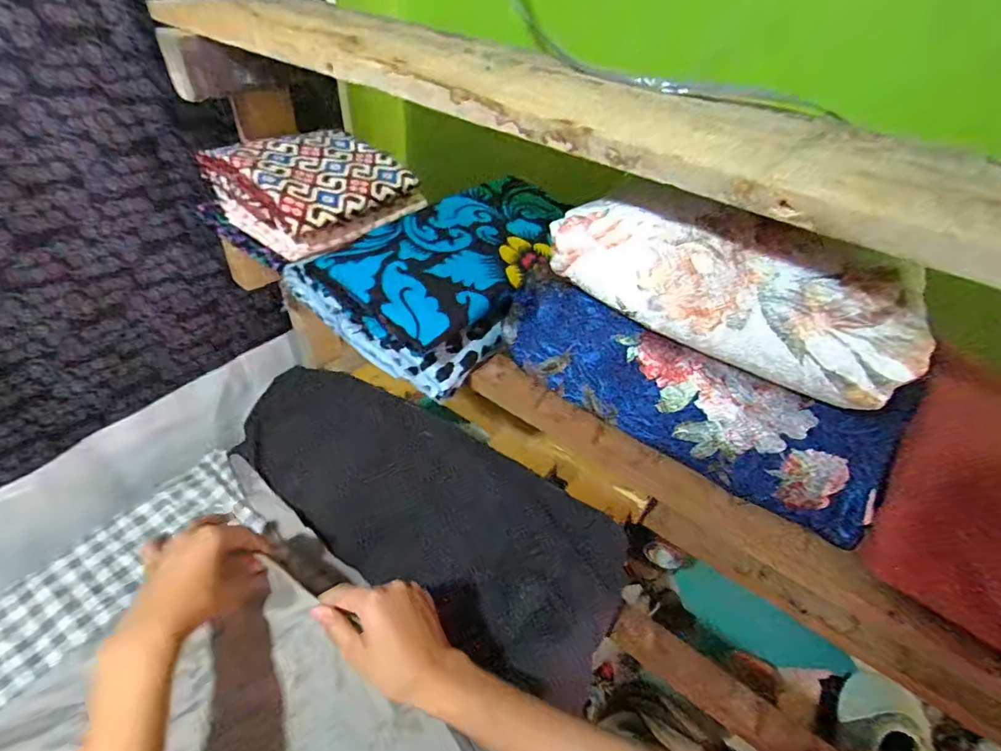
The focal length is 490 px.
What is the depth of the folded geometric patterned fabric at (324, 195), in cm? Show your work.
Endpoints: (225, 215), (414, 174)
True size ≈ 21.3 cm
Apparent size = √((414 - 225)² + (215 - 174)²) = 193 px
Distance = focal length × true size / apparent size = 490 × 21.3 / 193 = 54.1 cm
